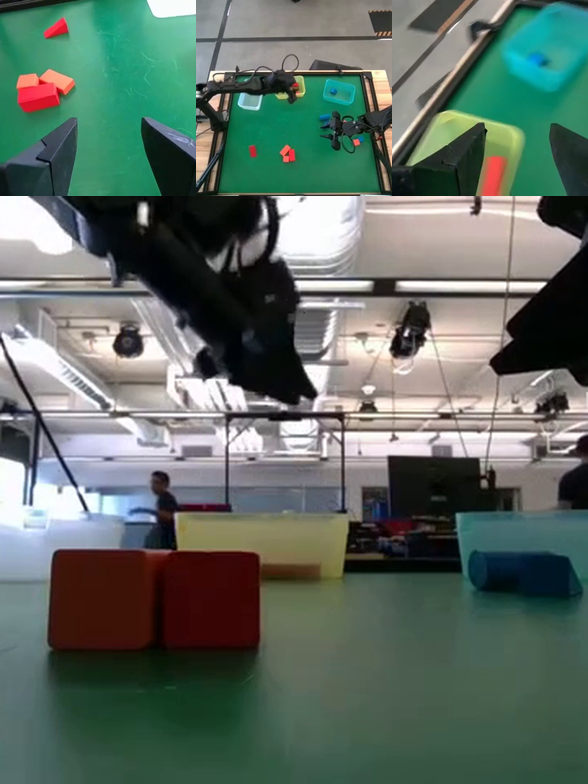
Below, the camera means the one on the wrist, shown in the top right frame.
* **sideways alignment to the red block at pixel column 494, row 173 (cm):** 2.1 to the left
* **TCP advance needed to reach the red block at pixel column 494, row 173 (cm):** 10.3
